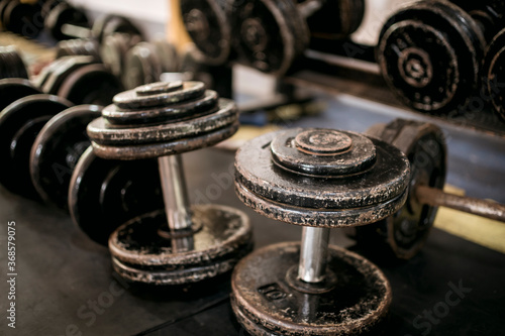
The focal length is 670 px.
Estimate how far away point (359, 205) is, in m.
0.854
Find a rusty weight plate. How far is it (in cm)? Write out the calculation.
Location: (320, 187)
Edge pixels: (235, 179), (405, 189)
Size in the image = sqrt((405 - 235)^2 + (189 - 179)^2) = 170 px
Physical size: about 21.9 cm
Depth = focal length * physical size / size in the image = 670 * 21.9 / 170 = 86.3 cm
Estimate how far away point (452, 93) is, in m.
1.219
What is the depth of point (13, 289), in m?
1.117
